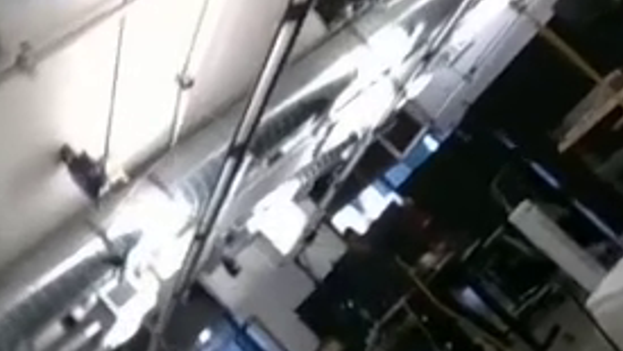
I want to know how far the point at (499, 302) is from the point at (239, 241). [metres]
Approx. 1.93 m

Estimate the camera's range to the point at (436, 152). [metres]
Approx. 5.62 m

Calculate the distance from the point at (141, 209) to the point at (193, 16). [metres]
Approx. 1.41 m

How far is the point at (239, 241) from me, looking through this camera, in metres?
Approx. 5.51 m

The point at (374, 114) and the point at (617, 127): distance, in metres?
Approx. 1.75 m

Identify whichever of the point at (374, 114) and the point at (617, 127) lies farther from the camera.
The point at (374, 114)

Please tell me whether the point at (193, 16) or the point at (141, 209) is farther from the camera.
The point at (141, 209)

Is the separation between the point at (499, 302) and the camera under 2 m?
No

